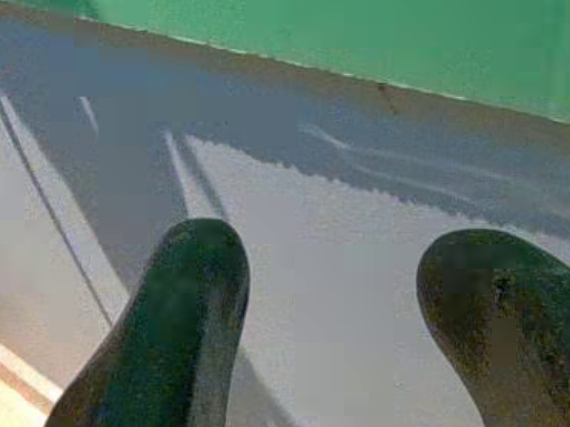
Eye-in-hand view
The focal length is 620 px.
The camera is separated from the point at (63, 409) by 6.3 centimetres.
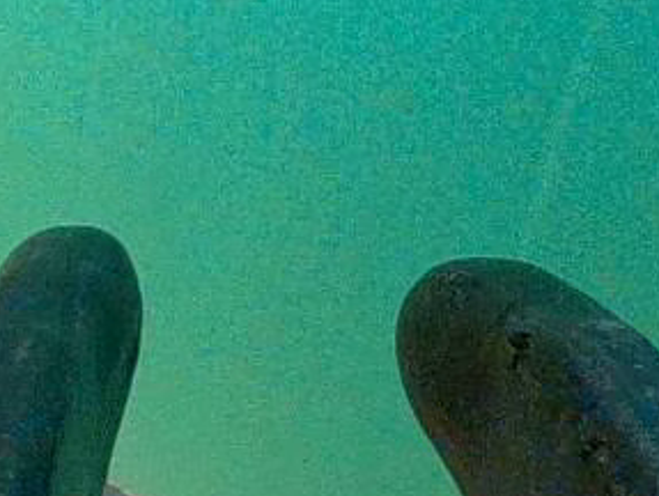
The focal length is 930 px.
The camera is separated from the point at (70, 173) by 23.9 centimetres.
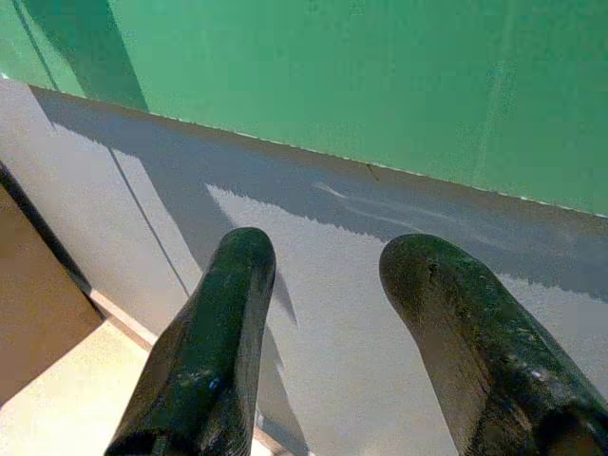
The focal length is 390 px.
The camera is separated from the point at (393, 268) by 9.8 centimetres.
